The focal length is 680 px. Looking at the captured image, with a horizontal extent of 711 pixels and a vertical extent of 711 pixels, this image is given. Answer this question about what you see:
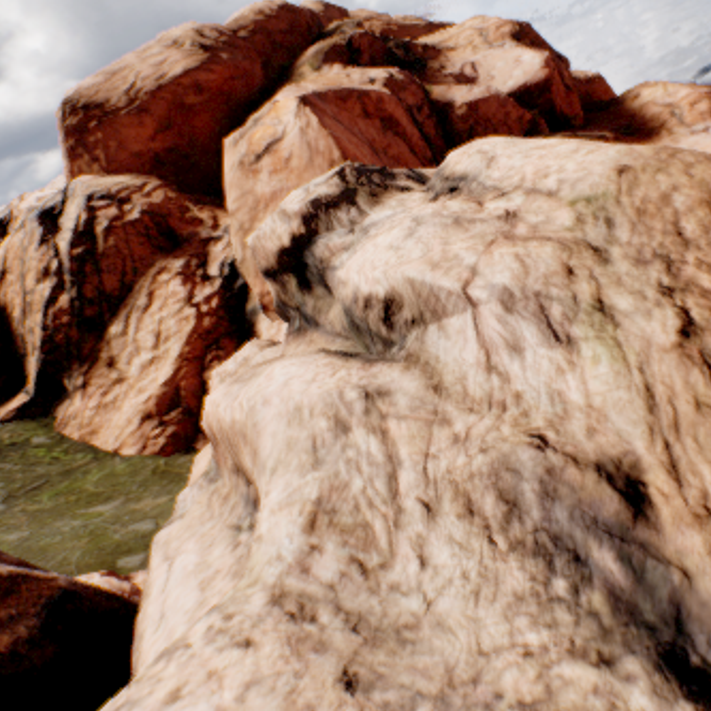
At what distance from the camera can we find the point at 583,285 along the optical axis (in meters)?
2.56

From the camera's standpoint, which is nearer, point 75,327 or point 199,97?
point 75,327

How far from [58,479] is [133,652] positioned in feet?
99.9

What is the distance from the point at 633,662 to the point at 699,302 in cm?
119

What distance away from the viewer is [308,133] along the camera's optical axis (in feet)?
94.7

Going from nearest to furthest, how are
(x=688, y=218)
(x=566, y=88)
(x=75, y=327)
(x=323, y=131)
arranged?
(x=688, y=218) < (x=323, y=131) < (x=75, y=327) < (x=566, y=88)

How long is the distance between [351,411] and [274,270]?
240 centimetres

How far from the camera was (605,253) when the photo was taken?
8.73ft

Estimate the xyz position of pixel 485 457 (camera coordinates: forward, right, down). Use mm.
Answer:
(2352, 457, 342)

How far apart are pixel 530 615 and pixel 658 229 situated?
1537mm

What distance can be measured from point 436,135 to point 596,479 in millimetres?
40078

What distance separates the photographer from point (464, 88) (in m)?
40.5

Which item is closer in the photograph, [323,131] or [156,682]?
[156,682]

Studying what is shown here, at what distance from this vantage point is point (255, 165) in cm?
3142

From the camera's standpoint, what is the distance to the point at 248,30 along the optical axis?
4488 centimetres

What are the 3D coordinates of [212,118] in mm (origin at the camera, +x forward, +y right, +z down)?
(40429, -8279, -14157)

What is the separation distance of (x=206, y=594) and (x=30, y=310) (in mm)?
38848

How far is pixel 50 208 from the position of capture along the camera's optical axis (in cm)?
3900

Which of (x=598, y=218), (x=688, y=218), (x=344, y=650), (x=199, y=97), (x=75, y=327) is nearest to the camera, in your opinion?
(x=344, y=650)

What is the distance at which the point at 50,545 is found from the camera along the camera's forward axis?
82.1 ft

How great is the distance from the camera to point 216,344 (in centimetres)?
3445

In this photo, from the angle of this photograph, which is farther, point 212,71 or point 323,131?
point 212,71

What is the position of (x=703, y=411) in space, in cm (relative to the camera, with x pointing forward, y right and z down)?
(209, 112, 17)
